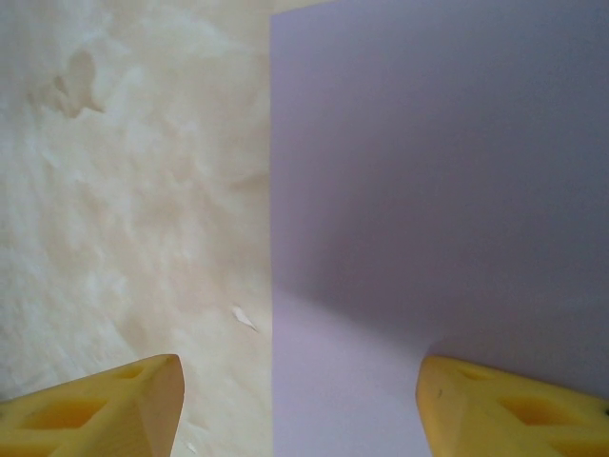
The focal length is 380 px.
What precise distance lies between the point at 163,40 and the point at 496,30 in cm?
10.4

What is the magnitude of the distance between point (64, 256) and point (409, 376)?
198 millimetres

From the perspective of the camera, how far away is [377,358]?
99 millimetres

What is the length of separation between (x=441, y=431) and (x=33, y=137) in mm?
236

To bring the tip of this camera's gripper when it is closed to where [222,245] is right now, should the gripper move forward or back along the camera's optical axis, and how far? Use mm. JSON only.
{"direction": "forward", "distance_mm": 34}

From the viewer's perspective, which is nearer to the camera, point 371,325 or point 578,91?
point 578,91

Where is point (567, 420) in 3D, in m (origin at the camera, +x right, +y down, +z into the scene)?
(0.046, 0.033, 0.065)

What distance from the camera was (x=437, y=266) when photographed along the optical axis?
3.34 inches

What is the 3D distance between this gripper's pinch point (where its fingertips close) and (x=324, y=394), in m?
0.02

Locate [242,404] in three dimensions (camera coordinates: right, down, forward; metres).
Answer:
(-0.023, 0.063, 0.137)

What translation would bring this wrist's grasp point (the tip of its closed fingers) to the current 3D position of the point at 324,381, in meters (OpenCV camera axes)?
(0.005, 0.009, 0.018)

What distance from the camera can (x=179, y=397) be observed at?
3.63 inches

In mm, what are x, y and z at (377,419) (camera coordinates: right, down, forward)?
(20, 51, 102)

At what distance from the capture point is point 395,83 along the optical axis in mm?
83

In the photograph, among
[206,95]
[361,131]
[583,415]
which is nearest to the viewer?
[583,415]

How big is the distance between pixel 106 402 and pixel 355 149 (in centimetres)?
7.5

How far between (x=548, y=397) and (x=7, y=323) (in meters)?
0.37

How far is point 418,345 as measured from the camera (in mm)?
91

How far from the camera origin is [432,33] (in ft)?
0.25

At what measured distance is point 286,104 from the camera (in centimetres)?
10.1

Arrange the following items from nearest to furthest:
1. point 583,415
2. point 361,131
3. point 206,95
point 583,415, point 361,131, point 206,95

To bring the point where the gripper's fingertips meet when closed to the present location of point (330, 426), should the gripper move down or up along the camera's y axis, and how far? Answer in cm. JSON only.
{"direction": "down", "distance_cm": 2.3}

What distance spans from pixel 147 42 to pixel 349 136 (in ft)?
0.29

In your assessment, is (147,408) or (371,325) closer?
(147,408)

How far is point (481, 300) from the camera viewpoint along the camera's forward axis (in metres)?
0.08

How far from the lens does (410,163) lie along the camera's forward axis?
0.277 feet
